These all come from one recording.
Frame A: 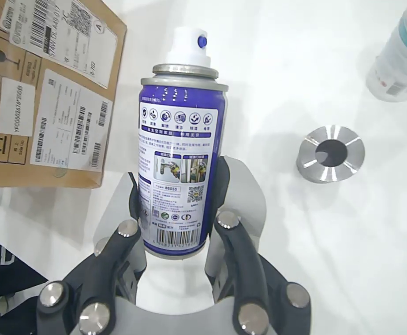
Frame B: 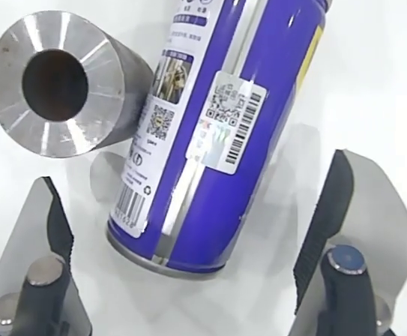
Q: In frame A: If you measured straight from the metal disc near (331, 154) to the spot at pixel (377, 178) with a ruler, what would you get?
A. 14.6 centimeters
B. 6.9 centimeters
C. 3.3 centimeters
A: B.
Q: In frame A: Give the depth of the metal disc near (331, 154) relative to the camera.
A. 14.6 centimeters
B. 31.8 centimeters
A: A.
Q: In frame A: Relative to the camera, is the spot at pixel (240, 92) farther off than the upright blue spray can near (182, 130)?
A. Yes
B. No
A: A.
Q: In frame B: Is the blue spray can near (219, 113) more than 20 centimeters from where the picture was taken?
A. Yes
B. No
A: B.
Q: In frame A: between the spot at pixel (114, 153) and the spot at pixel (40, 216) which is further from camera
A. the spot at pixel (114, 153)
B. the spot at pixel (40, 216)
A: B.
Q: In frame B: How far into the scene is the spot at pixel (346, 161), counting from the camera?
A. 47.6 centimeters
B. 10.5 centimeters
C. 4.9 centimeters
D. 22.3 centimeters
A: B.
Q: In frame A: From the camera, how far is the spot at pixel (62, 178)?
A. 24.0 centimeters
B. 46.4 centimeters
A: A.
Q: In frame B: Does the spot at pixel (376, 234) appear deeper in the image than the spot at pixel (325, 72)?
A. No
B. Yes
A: A.
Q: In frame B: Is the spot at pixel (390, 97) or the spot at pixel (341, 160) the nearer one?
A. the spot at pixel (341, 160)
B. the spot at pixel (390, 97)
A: A.
